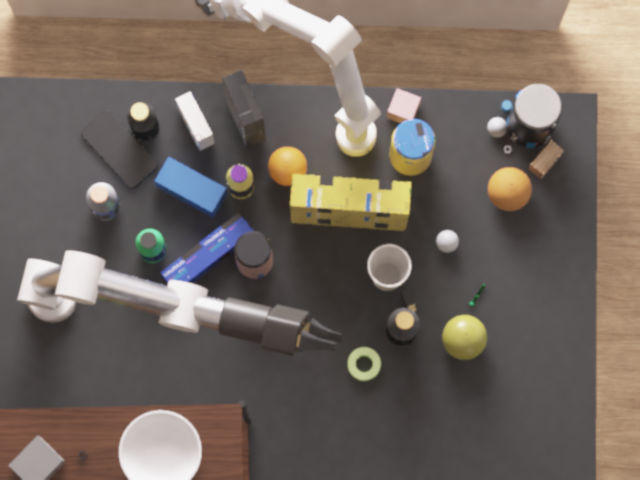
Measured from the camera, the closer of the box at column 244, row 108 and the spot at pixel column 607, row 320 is the box at column 244, row 108.
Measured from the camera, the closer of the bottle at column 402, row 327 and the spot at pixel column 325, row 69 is the bottle at column 402, row 327.
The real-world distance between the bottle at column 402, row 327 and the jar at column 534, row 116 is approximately 1.5 ft.
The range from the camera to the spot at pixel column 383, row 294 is 11.9 ft.
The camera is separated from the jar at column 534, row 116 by 11.6 ft.
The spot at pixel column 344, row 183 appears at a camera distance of 11.5 ft.
